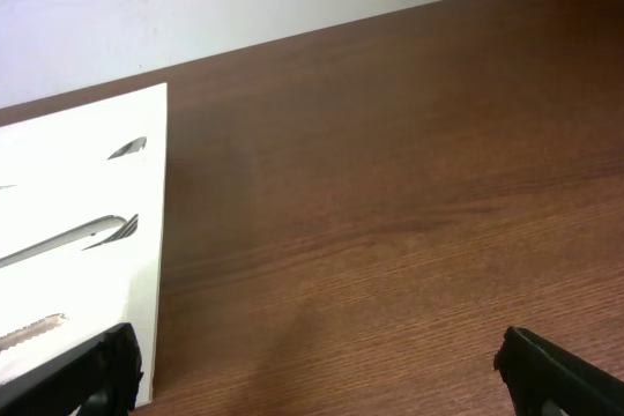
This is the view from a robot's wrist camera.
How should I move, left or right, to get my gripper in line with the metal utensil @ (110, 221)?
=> Left.
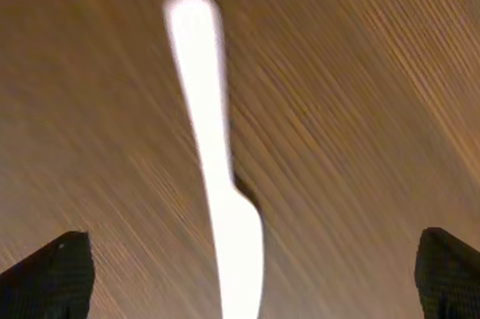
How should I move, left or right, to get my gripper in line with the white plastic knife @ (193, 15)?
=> Left.
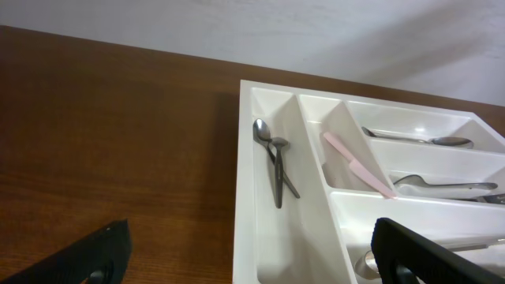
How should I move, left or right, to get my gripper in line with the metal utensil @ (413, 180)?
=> Right.
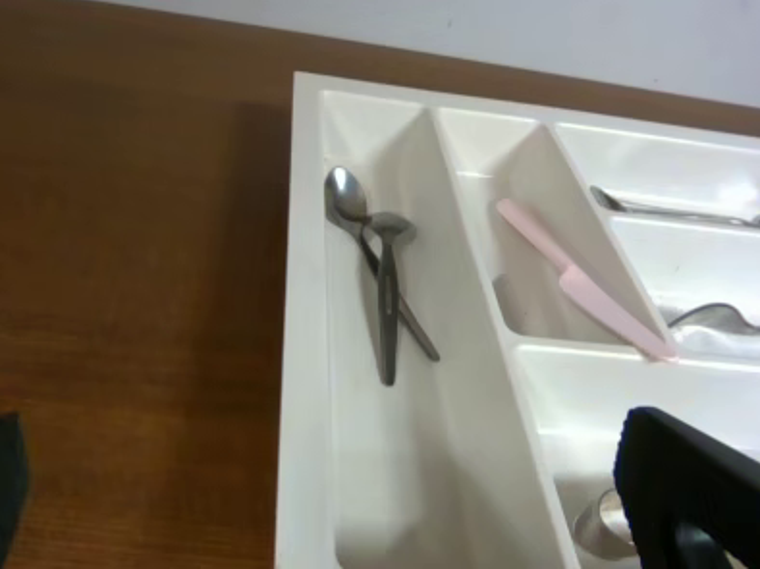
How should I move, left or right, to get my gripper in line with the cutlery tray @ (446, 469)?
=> Right.
